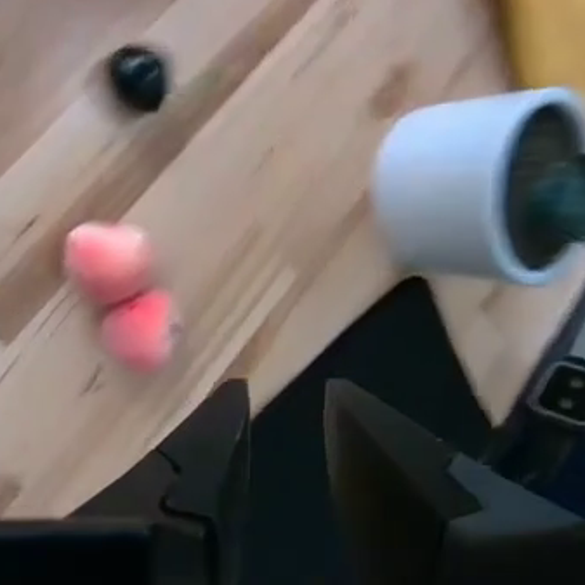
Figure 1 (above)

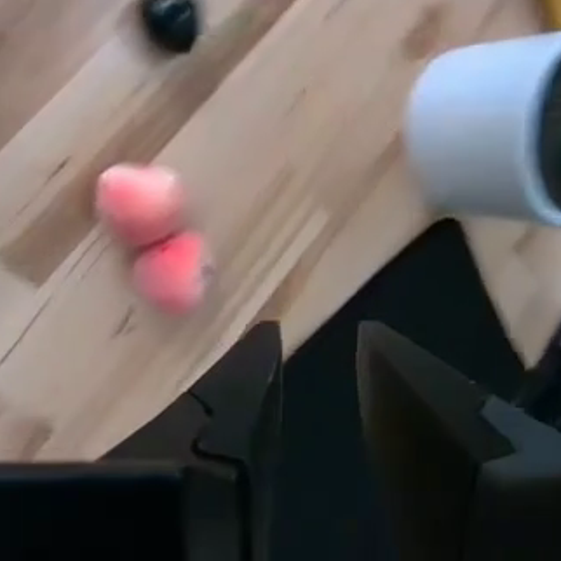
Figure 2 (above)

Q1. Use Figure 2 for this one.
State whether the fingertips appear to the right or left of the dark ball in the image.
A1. Right

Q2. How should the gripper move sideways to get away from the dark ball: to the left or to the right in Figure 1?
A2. Right

